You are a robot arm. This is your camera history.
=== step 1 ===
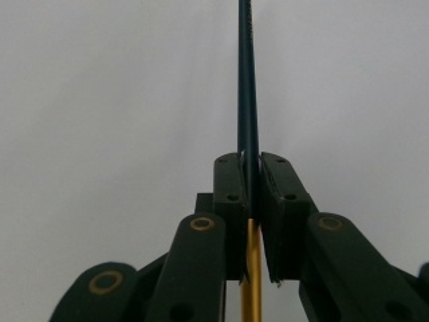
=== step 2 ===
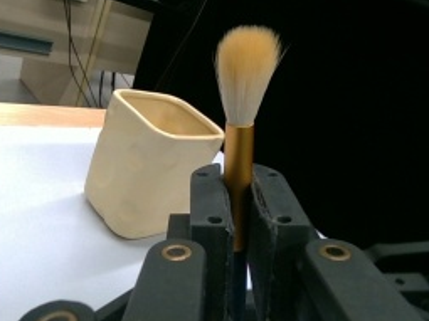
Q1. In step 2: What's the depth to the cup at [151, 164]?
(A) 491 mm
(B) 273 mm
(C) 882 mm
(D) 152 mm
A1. (B)

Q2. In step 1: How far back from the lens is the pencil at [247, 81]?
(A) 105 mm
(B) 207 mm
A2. (A)

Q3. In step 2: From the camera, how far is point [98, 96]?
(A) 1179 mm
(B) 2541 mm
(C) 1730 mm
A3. (C)

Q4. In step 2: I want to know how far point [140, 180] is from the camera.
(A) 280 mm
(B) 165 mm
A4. (A)

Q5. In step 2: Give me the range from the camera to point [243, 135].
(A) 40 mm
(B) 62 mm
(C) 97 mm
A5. (C)

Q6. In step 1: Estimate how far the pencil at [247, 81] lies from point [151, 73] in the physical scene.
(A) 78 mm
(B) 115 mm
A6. (A)

